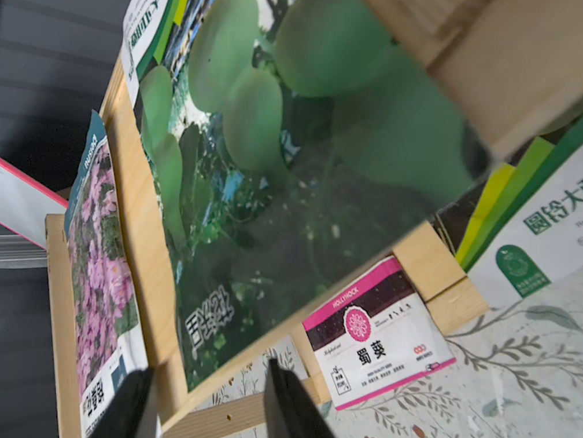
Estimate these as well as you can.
**Question:** What is the depth value of the spot at 254,105 (inches)? Number only.
**Answer:** 4.5

**Question:** Depth estimate for the spot at 307,51, please. Give it in inches. Number only.
**Answer:** 3.9

**Question:** From where this photo was taken, how far away is the spot at 567,230 (inches)? Number only.
**Answer:** 9.4

**Question:** How much depth separates the spot at 191,309 from the spot at 82,412 (inches)? Number only.
**Answer:** 3.2

**Question:** How far from the camera would you say the spot at 338,364 is (inches)? Number only.
**Answer:** 14.0

**Question:** is the spot at 257,2 closer than 3 inches to the camera
Reply YES or NO.
**Answer:** NO

